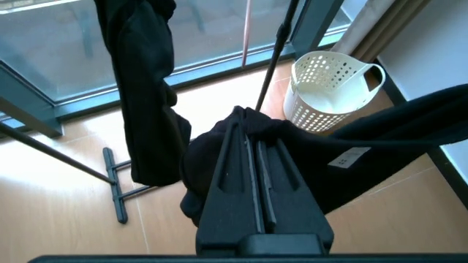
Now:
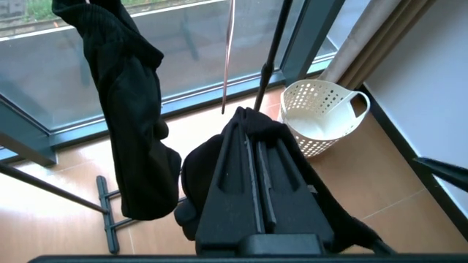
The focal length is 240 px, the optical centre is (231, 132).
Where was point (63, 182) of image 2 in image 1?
[70, 153]
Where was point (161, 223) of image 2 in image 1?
[169, 195]
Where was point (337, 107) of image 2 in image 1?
[349, 80]
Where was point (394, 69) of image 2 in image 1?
[412, 42]
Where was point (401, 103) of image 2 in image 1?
[416, 78]
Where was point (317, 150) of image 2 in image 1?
[327, 125]
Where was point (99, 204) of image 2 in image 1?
[106, 175]
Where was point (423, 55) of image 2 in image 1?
[446, 25]
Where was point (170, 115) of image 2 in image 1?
[177, 87]
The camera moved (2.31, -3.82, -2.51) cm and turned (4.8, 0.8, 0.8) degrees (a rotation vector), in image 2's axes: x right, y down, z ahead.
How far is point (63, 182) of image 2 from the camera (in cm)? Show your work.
In image 1: (70, 153)
Lens distortion: small
With the camera's turn undone = (70, 153) rotated by (-4.8, -0.8, -0.8) degrees = (64, 176)
Parallax in y = 176 - 182 = -6 px, too small to triangulate
Depth by eye ≈ 137.3 cm
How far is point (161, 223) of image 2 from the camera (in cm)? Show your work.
In image 1: (169, 195)
Lens distortion: small
With the camera's turn undone = (169, 195) rotated by (-4.8, -0.8, -0.8) degrees = (165, 218)
Parallax in y = 218 - 223 = -5 px, too small to triangulate
Depth by eye ≈ 129.1 cm
